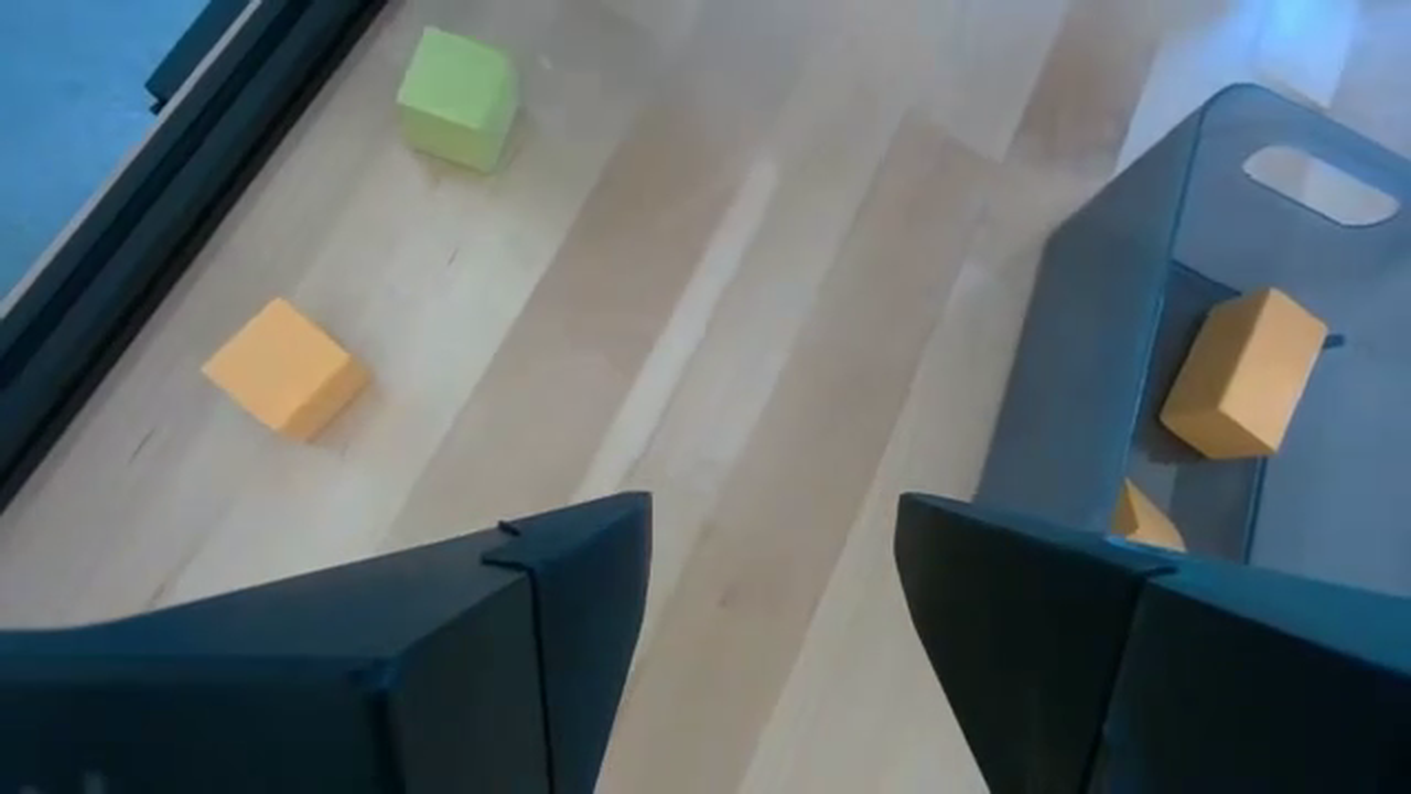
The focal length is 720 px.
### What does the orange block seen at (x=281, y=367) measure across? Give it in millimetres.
Best guess: 37 millimetres.

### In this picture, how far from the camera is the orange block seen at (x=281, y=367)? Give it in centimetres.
It's about 21.3 centimetres away.

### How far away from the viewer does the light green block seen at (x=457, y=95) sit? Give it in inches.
Around 9.4 inches.

